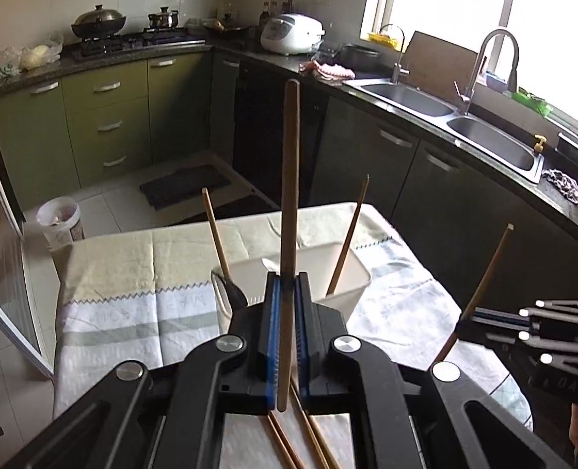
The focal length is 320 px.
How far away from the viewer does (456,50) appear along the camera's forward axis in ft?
3.68

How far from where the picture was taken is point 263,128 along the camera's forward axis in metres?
1.48

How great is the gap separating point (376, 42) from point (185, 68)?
3.453ft

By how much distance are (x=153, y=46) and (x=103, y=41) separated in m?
0.32

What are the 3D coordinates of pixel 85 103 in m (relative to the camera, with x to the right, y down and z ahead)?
(-1.019, -0.630, 1.252)

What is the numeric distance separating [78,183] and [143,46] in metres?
0.84

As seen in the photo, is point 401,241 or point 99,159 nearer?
point 401,241

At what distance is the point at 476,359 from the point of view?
1.331ft

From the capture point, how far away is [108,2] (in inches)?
51.96

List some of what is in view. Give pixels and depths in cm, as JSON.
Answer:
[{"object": "wooden chopstick", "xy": [289, 197], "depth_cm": 11.7}, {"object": "sink", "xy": [484, 130], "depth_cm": 106.8}]

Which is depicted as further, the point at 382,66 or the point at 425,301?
the point at 382,66

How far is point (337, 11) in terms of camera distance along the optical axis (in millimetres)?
1461

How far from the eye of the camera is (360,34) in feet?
4.72

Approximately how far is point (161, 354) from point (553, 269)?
1018mm

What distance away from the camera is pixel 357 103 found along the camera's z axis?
1039 mm

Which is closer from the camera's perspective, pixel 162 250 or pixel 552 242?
pixel 162 250

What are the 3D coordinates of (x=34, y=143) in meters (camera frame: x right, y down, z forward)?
(-1.275, -0.419, 1.160)

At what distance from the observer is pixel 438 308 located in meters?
0.48
